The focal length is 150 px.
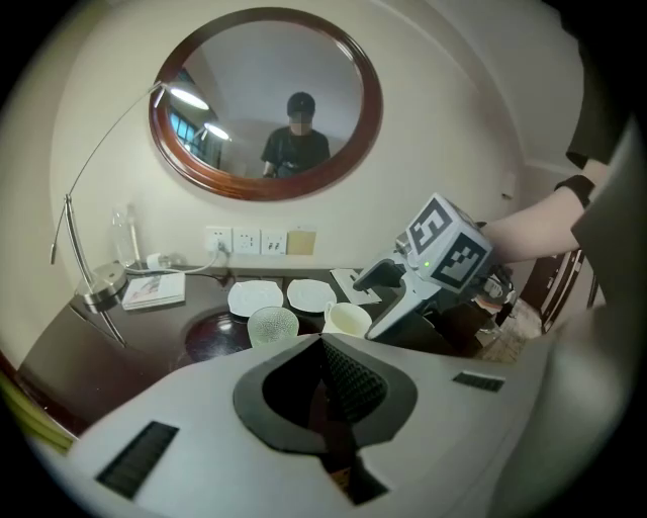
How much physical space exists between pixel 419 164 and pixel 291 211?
0.63 meters

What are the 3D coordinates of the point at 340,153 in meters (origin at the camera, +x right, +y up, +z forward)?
(0.069, 0.351, 0.460)

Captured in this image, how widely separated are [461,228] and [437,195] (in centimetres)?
5.9

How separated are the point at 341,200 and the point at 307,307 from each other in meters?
0.39

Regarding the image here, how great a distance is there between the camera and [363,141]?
1.517 feet

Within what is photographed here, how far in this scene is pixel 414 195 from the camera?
64.0 centimetres

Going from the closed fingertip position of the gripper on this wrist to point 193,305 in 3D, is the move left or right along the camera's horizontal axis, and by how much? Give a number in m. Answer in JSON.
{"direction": "left", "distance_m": 0.324}

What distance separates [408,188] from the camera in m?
0.61

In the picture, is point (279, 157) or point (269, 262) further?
point (269, 262)

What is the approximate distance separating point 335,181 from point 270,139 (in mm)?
256

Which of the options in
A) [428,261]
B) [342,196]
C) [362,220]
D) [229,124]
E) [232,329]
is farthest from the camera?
[362,220]

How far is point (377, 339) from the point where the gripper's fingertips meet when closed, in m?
0.11

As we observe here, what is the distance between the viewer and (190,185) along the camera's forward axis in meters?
0.37

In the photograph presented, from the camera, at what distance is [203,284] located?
0.39 m

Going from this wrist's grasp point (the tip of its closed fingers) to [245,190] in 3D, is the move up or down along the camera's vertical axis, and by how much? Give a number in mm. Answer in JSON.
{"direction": "up", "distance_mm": 253}

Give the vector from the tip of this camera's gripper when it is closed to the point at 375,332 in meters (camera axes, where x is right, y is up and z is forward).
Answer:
(0.064, -0.044, 0.068)

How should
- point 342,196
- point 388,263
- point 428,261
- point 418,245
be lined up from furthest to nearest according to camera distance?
point 342,196, point 388,263, point 418,245, point 428,261

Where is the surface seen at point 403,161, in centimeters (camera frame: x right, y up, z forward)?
(36.4, 41.2, 55.1)

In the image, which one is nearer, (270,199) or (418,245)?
(418,245)

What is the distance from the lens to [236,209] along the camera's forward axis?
0.45 m

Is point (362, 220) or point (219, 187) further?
point (362, 220)

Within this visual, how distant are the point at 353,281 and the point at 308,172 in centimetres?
41.5

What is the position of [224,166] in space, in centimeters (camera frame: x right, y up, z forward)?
(-28.4, 27.0, 37.6)

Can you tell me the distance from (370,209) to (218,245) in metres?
0.58

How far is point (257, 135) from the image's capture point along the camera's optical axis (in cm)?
37.0

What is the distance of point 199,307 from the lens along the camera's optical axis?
1.021 feet

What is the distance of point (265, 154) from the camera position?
40.1 cm
